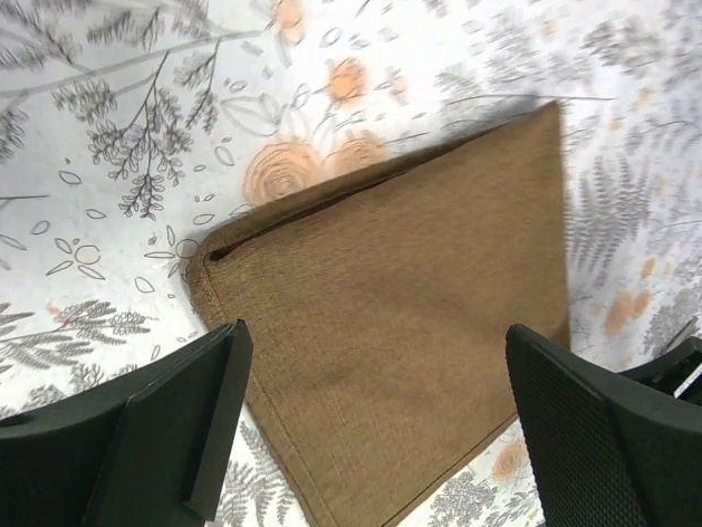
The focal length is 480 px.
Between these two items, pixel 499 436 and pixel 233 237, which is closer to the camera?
pixel 233 237

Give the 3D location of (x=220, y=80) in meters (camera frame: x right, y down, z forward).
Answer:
(-0.052, -0.073, 0.195)

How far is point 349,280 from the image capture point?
0.25 metres

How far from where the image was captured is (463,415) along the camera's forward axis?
0.35m

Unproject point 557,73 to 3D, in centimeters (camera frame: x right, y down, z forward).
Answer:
(13.2, -12.1, 29.7)

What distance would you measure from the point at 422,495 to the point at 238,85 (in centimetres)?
30.5

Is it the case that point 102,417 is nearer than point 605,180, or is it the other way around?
point 102,417

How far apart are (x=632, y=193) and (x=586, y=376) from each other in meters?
0.36

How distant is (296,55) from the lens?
0.21m

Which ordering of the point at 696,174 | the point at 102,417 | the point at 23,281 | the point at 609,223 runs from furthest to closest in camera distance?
the point at 696,174 → the point at 609,223 → the point at 23,281 → the point at 102,417

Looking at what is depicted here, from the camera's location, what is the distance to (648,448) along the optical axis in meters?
0.07

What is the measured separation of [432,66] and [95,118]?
0.519 feet

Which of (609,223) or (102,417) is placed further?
(609,223)

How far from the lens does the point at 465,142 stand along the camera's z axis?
262 millimetres

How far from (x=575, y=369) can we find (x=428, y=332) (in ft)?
0.65

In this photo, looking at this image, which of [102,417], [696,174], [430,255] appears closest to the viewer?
[102,417]

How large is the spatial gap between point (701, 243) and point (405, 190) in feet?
1.44

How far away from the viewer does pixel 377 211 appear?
241 mm

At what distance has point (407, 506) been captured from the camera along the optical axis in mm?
347

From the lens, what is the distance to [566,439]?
0.10 metres

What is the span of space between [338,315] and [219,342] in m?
0.13

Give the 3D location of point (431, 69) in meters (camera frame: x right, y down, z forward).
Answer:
(0.042, -0.100, 0.246)

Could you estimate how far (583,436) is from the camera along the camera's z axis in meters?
0.09
